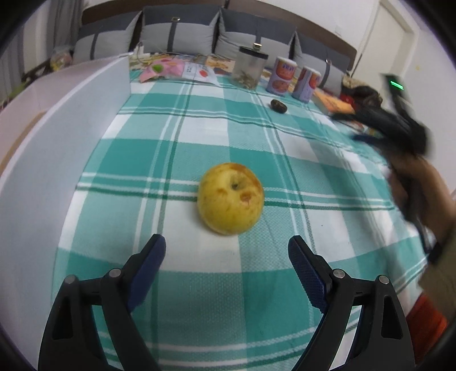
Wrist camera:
distance from the yellow apple near x=230, y=198 to the small dark fruit near x=278, y=106? Report lengths in cm. Digits only.
32.5
If I drew a straight line from the jar near x=249, y=67 to the checked cloth near x=327, y=182, how long would it be? Report lengths in cm. Digits only.
36.6
To grasp the yellow apple, what opening width is needed? Report lengths in cm. Digits only.
6.1
Which of the yellow apple and the checked cloth is at the greater distance from the camera?
checked cloth
